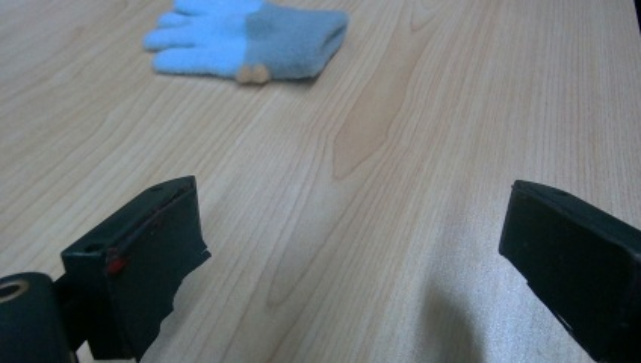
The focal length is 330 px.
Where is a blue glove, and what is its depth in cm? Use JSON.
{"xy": [250, 41], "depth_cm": 19.0}
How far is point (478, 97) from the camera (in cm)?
17.1
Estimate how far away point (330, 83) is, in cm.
18.4
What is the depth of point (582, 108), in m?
0.163
